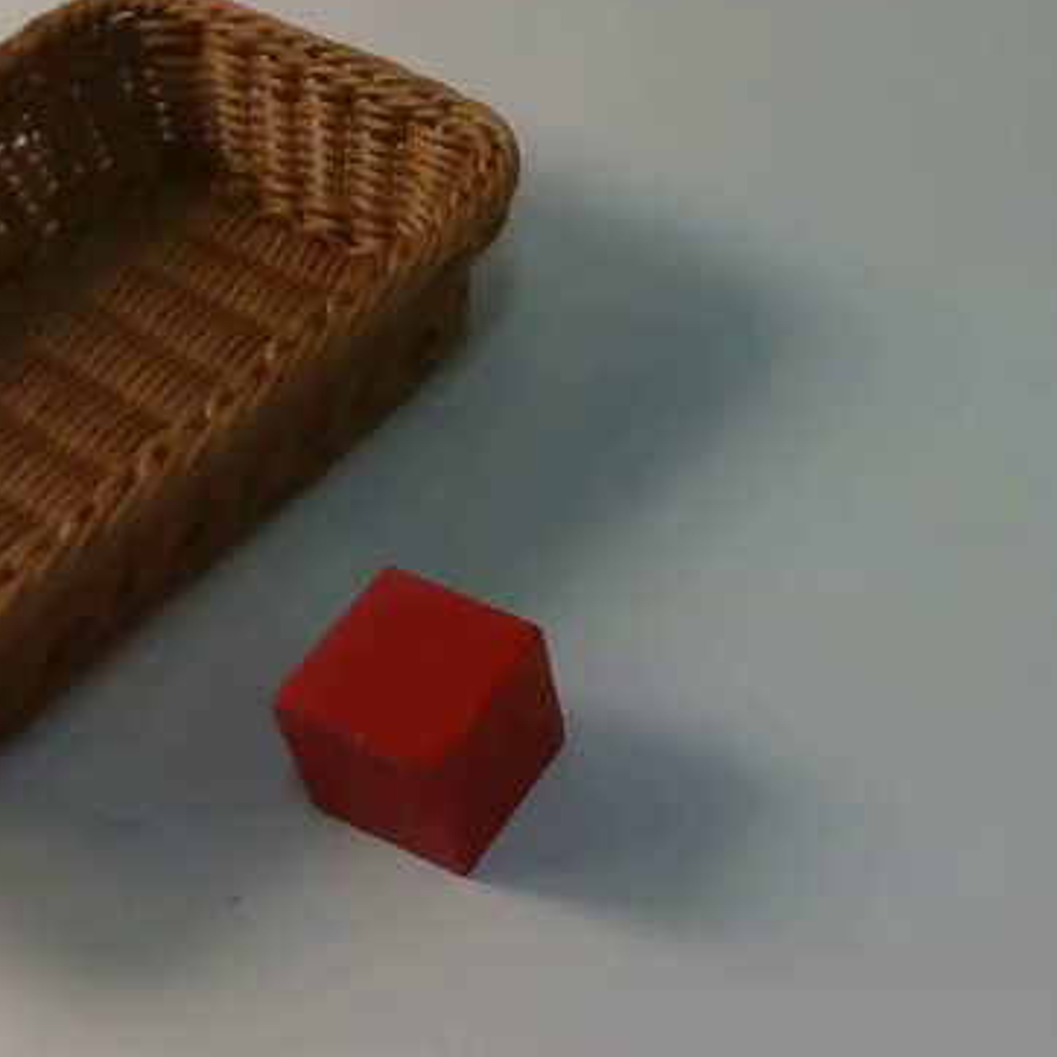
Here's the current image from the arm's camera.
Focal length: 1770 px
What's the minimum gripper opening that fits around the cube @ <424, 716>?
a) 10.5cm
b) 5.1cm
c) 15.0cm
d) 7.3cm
d
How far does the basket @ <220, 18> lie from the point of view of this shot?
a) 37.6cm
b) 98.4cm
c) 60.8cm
c
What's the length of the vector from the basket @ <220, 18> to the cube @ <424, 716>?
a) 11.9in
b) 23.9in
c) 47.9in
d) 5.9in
a
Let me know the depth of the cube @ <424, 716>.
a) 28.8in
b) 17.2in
b
